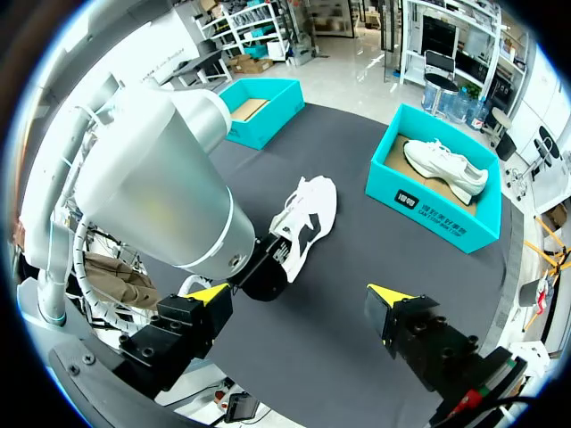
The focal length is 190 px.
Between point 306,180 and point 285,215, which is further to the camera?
point 306,180

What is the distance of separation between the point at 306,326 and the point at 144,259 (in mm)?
714

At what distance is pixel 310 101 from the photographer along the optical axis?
6.338 feet

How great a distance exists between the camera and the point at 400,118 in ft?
1.568

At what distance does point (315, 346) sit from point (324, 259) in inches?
8.78

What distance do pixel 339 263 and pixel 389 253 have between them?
129 mm

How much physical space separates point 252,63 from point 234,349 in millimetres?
3873

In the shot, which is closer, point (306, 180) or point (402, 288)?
point (402, 288)

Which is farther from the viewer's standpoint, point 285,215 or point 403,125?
point 403,125

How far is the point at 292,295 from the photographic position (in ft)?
1.426

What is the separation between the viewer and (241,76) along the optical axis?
9.168 ft

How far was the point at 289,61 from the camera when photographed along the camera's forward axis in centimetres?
252.4

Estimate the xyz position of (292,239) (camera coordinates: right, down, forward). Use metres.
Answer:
(-0.015, 0.041, 0.386)

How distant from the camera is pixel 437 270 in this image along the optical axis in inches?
14.79

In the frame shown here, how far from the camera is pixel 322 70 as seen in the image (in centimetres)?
225.9

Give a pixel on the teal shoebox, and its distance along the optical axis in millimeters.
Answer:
(433, 209), 354 millimeters

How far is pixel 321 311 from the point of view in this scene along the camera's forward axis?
40.6 centimetres

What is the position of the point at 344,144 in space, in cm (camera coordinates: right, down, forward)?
(15.0, -24.7, 57.6)
